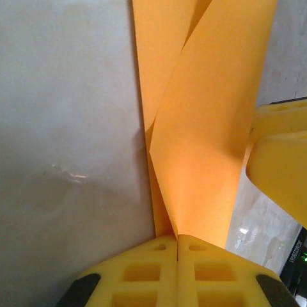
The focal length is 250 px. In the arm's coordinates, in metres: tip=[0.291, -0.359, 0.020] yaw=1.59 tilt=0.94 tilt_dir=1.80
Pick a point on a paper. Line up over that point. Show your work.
Paper: at (199, 127)
Going straight down, the gripper lands at: (166, 242)
Offset right in the image ≈ 0.009 m
Offset up in the image ≈ 0.044 m
Image right, in the arm's axes = (cos(yaw), sin(yaw)) = (cos(1.59), sin(1.59)) = (-0.019, 1.000)
Image up, in the arm's axes = (-sin(yaw), cos(yaw)) = (-1.000, -0.019)
Move = offset right * image right + offset up * image up = 0.009 * (-0.019, 1.000) + 0.044 * (-1.000, -0.019) = (-0.044, 0.008) m
Goal = tip + move = (0.291, -0.359) + (-0.044, 0.008) = (0.247, -0.351) m
Length of the move = sqrt((-0.044)^2 + 0.008^2) = 0.045 m
Lined up before the move (within 0.02 m)? 0.045 >= 0.02, so no
